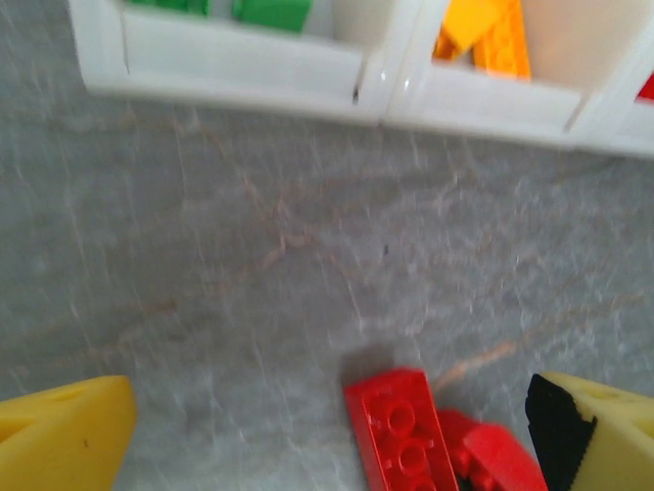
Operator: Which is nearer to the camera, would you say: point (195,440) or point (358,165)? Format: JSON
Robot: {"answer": "point (195,440)"}
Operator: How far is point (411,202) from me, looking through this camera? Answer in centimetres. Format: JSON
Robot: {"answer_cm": 21.2}
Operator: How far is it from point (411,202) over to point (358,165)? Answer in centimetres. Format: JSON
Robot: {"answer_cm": 3.4}
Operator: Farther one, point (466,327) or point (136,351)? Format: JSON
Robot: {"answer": "point (466,327)"}
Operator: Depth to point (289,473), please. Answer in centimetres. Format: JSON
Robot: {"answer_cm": 16.8}
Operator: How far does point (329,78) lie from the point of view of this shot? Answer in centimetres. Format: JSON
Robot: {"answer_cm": 16.3}
